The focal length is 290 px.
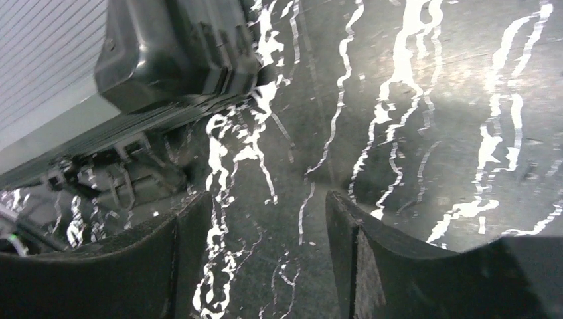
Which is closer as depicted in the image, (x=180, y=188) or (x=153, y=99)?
(x=153, y=99)

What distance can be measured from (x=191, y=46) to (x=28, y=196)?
407 millimetres

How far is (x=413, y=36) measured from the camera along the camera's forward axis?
176 millimetres

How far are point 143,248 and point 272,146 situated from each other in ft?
0.527

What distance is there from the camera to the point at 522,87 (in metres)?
0.160

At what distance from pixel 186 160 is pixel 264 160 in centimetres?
8.1

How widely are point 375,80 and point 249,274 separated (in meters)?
0.194

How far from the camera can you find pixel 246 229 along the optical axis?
0.833 ft

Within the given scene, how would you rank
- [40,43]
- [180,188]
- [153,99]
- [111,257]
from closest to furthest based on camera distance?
[111,257] < [153,99] < [40,43] < [180,188]

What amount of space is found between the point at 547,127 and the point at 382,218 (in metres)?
0.107

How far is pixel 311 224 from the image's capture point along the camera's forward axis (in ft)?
0.747

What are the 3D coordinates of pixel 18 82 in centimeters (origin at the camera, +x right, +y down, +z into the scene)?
(-17.2, -5.2, 18.6)

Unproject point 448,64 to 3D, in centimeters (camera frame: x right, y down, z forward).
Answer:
(10.0, -5.9, 17.2)

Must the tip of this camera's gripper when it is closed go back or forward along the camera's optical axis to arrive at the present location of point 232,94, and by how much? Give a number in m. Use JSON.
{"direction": "forward", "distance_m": 0.038}

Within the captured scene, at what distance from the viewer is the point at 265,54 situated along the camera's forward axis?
0.218 metres

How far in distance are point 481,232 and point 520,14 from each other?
5.01 inches

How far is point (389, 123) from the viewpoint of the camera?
19.1cm

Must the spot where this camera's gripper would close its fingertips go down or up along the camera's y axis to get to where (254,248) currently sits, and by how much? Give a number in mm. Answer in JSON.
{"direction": "down", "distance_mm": 59}

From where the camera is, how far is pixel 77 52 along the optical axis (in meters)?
0.158

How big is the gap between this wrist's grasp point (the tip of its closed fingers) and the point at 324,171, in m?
0.078

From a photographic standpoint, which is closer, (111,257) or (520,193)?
(111,257)

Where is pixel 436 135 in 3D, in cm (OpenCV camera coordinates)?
(9.8, -1.7, 18.1)

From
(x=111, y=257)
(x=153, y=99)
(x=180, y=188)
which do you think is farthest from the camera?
(x=180, y=188)

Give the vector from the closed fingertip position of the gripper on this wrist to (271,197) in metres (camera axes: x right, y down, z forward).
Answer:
(-0.001, 0.011, 0.089)

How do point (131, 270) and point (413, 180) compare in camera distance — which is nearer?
point (131, 270)

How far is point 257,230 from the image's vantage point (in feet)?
0.818

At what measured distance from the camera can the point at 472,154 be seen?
17.5 centimetres
